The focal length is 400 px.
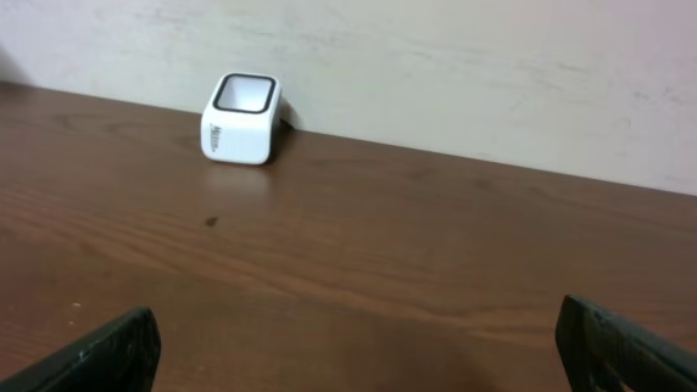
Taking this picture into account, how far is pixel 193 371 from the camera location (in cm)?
25.7

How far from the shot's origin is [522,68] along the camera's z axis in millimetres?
503

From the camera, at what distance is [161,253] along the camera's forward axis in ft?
1.149

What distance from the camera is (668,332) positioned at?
325mm

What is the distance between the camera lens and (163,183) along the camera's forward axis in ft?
1.472

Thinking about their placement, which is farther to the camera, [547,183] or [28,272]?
[547,183]

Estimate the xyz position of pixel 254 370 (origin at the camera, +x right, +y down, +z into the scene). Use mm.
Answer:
(-62, 116, 262)

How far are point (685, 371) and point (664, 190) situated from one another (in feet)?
2.036

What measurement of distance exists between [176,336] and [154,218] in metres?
0.154

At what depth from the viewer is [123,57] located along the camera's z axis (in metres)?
0.610

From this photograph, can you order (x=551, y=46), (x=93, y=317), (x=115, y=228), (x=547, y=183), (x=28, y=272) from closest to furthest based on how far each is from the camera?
(x=93, y=317), (x=28, y=272), (x=115, y=228), (x=551, y=46), (x=547, y=183)

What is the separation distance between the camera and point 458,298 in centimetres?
33.7

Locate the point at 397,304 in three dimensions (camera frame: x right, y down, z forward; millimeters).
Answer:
(40, 89, 325)

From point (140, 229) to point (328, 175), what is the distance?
0.719 feet

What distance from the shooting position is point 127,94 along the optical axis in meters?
0.641

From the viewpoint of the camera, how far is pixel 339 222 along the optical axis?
0.415 metres

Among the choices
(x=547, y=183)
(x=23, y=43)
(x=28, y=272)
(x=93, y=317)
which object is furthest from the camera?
(x=23, y=43)

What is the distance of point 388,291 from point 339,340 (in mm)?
66

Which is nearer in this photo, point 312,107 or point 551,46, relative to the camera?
point 551,46

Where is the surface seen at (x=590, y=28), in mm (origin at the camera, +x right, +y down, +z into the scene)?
(290, -201, 466)

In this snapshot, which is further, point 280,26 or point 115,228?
point 280,26

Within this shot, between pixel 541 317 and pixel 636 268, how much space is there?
0.150m

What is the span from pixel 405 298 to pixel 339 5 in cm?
38.4
